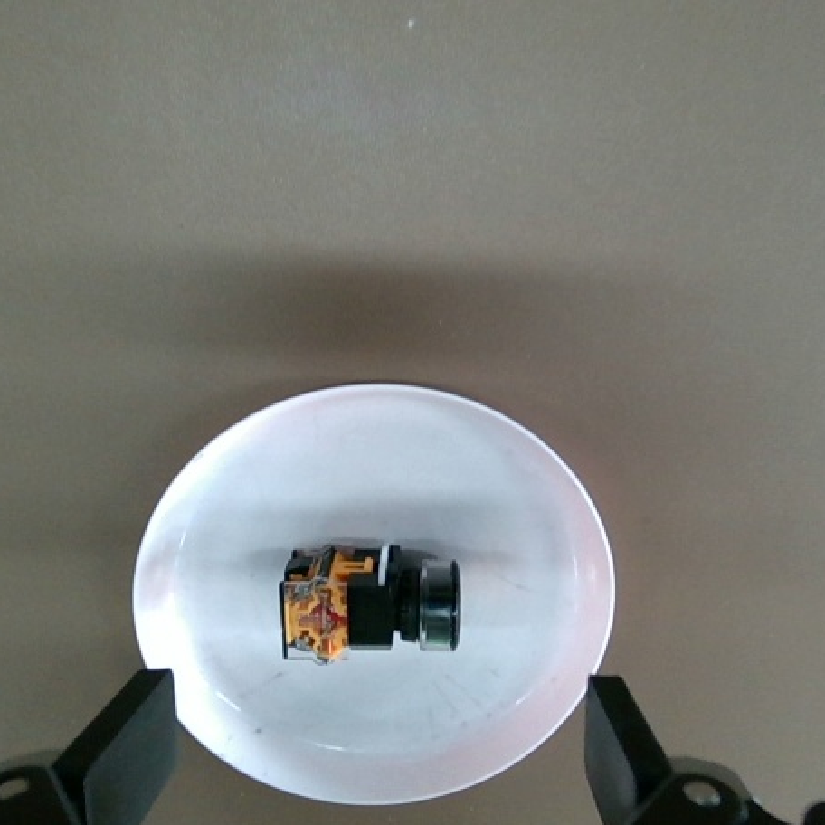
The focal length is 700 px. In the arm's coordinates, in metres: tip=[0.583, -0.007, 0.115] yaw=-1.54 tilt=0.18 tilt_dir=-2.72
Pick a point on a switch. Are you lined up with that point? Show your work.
Switch: at (364, 601)
Spot straight below the gripper: (382, 507)
Offset right in the image ≈ -0.008 m
Offset up in the image ≈ -0.025 m
Image right, in the arm's axes = (cos(yaw), sin(yaw)) = (cos(-1.54), sin(-1.54)) = (0.031, -1.000)
Image up, in the arm's axes = (-sin(yaw), cos(yaw)) = (1.000, 0.031)
Move = offset right · image right + offset up · image up = -0.008 · (0.031, -1.000) + (-0.025) · (1.000, 0.031) = (-0.025, 0.007) m
Target = tip + move = (0.583, -0.007) + (-0.025, 0.007) = (0.558, 0.000) m
Length of the move = √((-0.025)² + 0.007²) = 0.026 m
Lined up (within 0.02 m)? 0.026 ≥ 0.02, so no
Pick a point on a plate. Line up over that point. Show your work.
Plate: at (538, 527)
Spot straight below the gripper: (382, 507)
Offset right in the image ≈ 0.062 m
Offset up in the image ≈ -0.010 m
Image right, in the arm's axes = (cos(yaw), sin(yaw)) = (cos(-1.54), sin(-1.54)) = (0.031, -1.000)
Image up, in the arm's axes = (-sin(yaw), cos(yaw)) = (1.000, 0.031)
Move = offset right · image right + offset up · image up = 0.062 · (0.031, -1.000) + (-0.010) · (1.000, 0.031) = (-0.008, -0.062) m
Target = tip + move = (0.583, -0.007) + (-0.008, -0.062) = (0.575, -0.069) m
Length of the move = √((-0.008)² + (-0.062)²) = 0.063 m
Lined up already (within 0.02 m)? 0.063 ≥ 0.02, so no
